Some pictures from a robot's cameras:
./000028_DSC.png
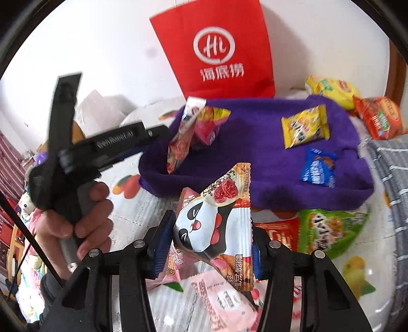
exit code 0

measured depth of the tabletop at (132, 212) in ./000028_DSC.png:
22.8 cm.
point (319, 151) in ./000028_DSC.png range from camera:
18.8 cm.
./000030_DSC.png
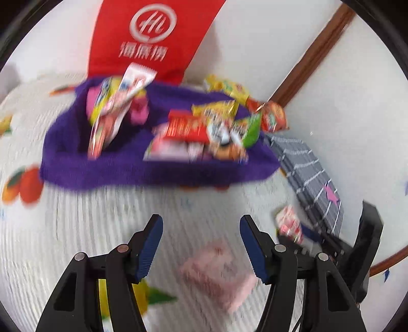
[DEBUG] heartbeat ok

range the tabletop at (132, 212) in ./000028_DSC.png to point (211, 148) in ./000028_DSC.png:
16.9 cm.
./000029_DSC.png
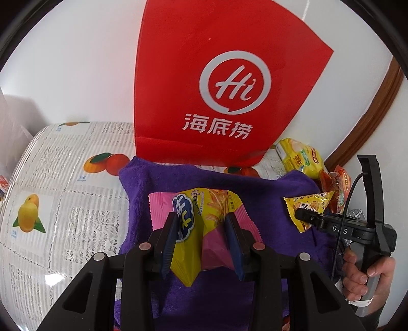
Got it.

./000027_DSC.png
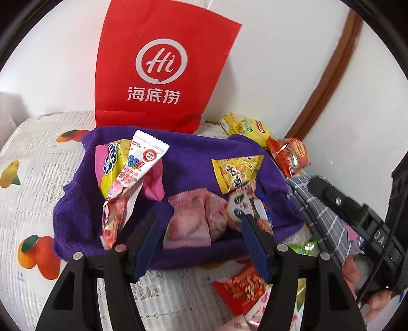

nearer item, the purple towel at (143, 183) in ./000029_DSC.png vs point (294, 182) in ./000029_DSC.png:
The purple towel at (143, 183) in ./000029_DSC.png.
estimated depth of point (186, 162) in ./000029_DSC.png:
25.2 cm.
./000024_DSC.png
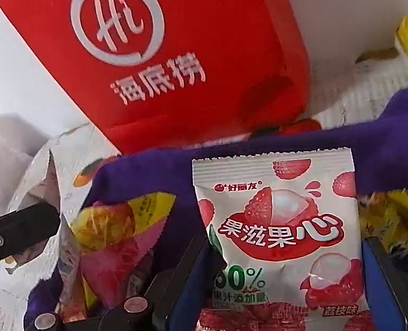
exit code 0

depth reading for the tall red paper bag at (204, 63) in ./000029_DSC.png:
12.7 cm.
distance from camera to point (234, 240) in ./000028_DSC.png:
8.0 cm.
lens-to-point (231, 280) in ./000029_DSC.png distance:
16.2 cm.
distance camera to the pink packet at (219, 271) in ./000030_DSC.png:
12.7 cm.
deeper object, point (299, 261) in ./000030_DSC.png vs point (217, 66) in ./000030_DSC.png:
Point (217, 66) in ./000030_DSC.png.
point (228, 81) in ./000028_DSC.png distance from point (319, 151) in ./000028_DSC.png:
23.6 cm.
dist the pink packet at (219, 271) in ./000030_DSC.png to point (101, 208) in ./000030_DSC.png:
13.0 cm.
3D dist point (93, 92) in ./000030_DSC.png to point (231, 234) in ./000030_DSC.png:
28.7 cm.
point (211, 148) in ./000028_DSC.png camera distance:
26.4 cm.
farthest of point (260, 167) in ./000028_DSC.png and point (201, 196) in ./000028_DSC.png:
Point (260, 167) in ./000028_DSC.png.
